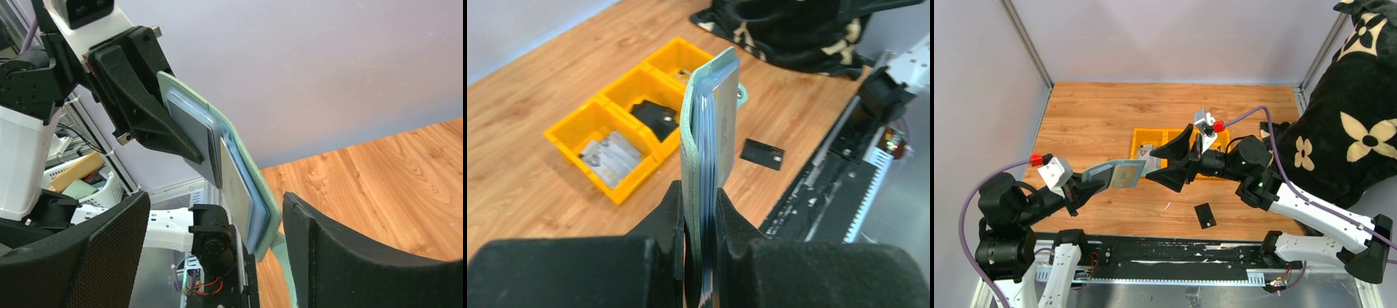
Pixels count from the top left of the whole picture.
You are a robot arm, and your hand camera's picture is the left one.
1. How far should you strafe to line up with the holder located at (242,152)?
Right by 15 millimeters.
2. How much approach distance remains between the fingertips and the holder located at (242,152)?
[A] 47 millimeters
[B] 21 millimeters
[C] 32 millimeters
A
